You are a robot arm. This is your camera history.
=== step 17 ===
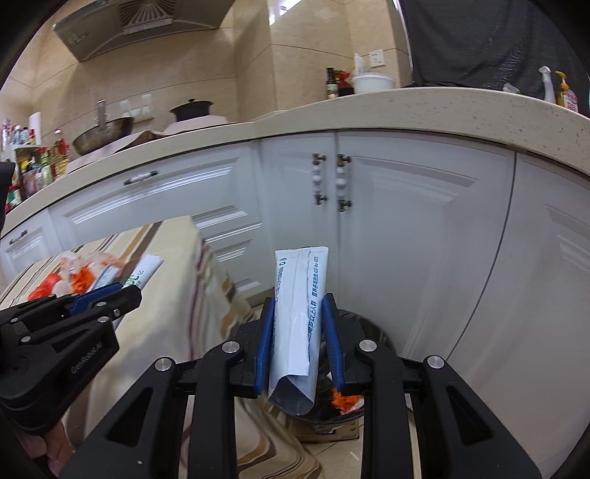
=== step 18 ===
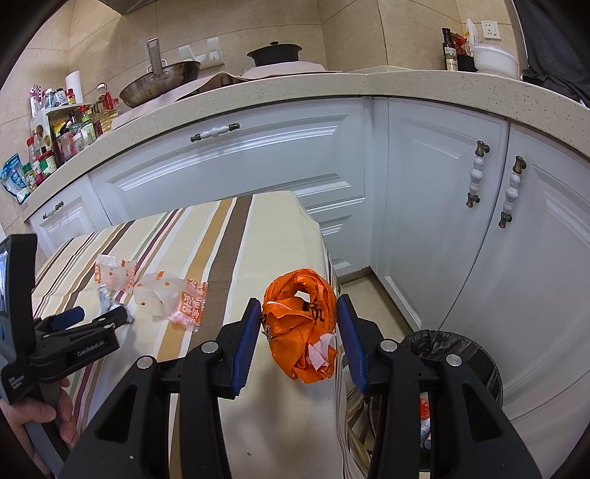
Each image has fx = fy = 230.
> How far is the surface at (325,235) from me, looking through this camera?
28.9in
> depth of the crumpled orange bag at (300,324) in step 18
4.0in
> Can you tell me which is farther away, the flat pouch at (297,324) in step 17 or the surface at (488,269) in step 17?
the surface at (488,269) in step 17
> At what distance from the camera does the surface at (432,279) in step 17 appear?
13.0in
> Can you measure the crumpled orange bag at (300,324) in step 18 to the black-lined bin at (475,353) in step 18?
17.0in
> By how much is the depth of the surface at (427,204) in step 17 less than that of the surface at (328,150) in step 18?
10.5in
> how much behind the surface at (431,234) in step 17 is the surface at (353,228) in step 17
6.4in
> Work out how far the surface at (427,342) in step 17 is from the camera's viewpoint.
14.4in
